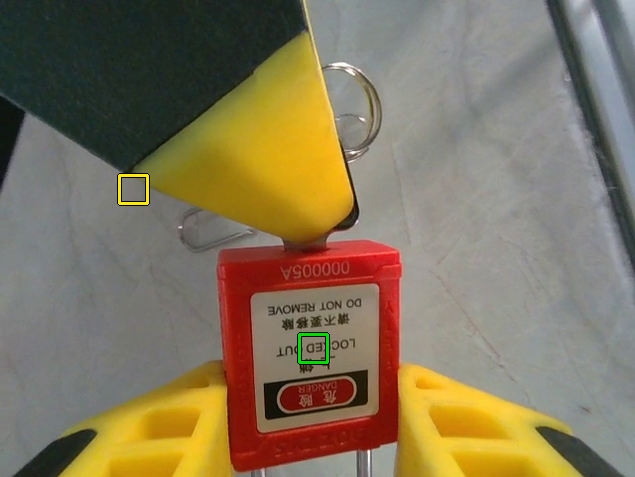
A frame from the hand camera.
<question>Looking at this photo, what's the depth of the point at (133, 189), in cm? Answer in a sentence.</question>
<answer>The point at (133, 189) has a depth from the camera of 30.1 centimetres.</answer>
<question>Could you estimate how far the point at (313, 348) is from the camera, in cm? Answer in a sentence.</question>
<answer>The image puts the point at (313, 348) at a depth of 7.7 centimetres.</answer>
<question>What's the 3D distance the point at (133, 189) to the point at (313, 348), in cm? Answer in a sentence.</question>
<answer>In the real scene, the point at (133, 189) and the point at (313, 348) are separated by 27.0 centimetres, point to point.</answer>
